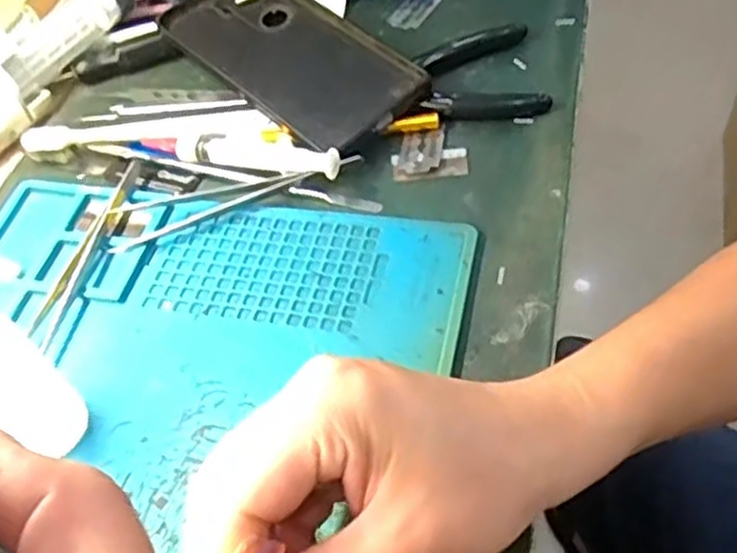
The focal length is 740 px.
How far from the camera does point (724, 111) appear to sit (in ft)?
5.32

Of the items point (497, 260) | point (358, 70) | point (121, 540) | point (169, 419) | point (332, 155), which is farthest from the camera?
point (358, 70)

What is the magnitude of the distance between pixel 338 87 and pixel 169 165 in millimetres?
102

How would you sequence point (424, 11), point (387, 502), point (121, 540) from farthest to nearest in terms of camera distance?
point (424, 11) > point (387, 502) > point (121, 540)

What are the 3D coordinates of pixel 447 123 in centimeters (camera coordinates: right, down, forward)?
(4.3, -8.2, 40.8)

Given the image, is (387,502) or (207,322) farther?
(207,322)

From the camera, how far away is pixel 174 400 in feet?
1.04

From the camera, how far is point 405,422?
209 millimetres

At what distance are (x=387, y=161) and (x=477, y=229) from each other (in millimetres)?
69

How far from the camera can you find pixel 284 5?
0.47m

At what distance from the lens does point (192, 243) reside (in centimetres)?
37.5

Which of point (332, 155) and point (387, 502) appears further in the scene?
point (332, 155)

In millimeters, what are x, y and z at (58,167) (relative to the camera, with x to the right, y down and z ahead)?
(-169, -58, 423)

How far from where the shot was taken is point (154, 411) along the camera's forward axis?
316 millimetres

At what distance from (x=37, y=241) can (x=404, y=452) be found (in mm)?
257

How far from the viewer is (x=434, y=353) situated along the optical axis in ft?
1.03

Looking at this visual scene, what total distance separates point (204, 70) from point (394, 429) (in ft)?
1.03

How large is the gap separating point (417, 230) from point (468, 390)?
144 mm

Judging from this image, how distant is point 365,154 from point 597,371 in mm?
192

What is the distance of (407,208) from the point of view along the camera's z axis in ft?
1.23

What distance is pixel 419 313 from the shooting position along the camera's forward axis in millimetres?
330

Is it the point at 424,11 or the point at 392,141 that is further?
the point at 424,11

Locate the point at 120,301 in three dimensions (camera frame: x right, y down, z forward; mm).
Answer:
(-116, 13, 354)
